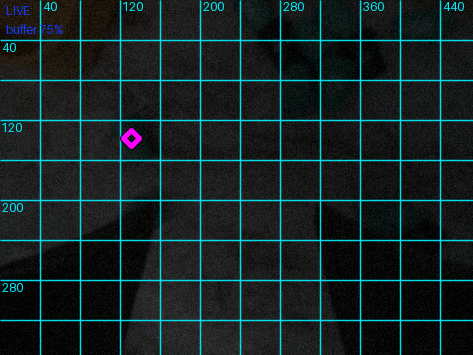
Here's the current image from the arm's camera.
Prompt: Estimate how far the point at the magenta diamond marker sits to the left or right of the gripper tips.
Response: 0.095 metres left

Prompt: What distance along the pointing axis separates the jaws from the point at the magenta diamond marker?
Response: 0.123 metres

